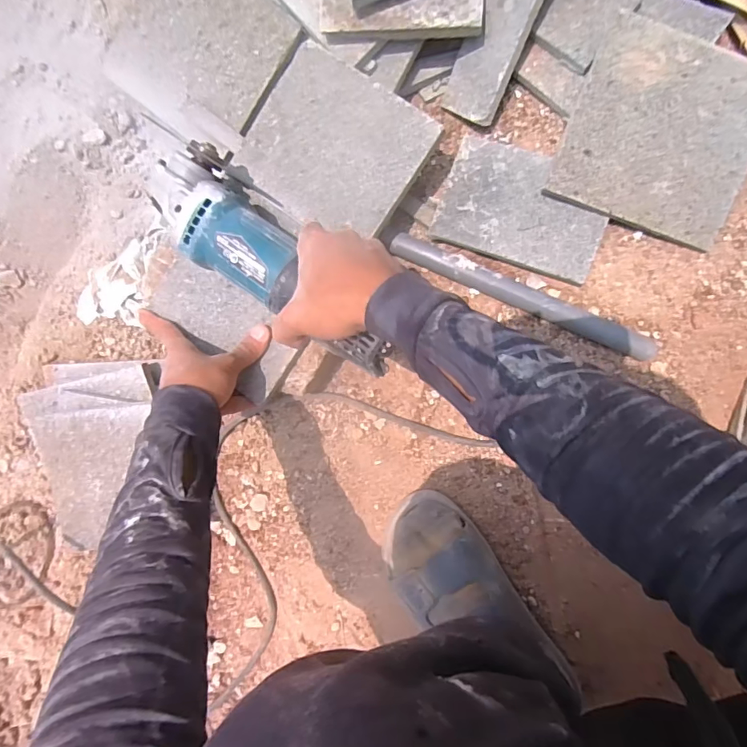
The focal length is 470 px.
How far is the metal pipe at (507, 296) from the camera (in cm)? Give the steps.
Opposite edges: (389, 239), (655, 355)
Real size ≈ 27.4 cm
Size in the image = √((655 - 389)² + (355 - 239)²) = 290 px
Depth = focal length · real size / size in the image = 470 · 27.4 / 290 = 44.4 cm
